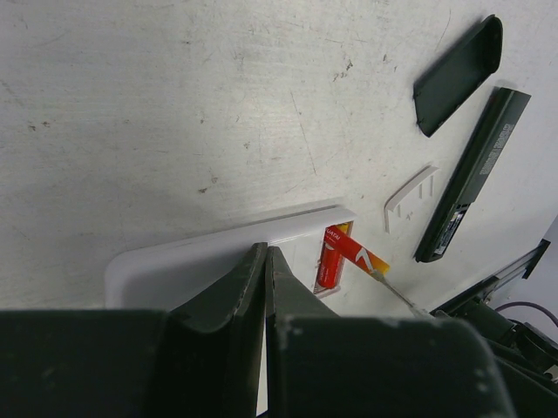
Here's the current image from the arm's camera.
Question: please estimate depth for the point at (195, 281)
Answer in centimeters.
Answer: 14 cm from the camera.

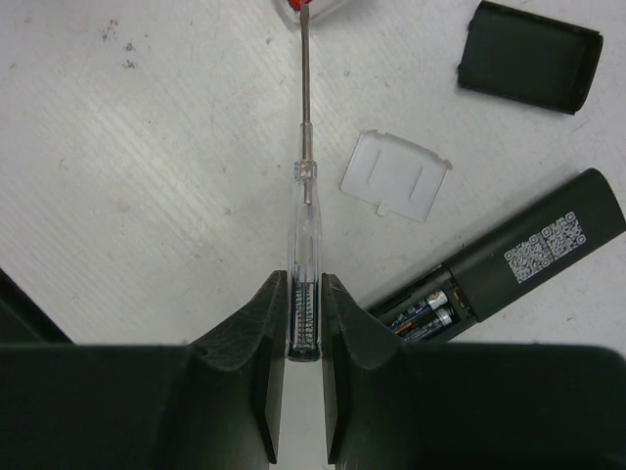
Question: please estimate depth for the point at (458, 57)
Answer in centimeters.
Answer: 19 cm from the camera.

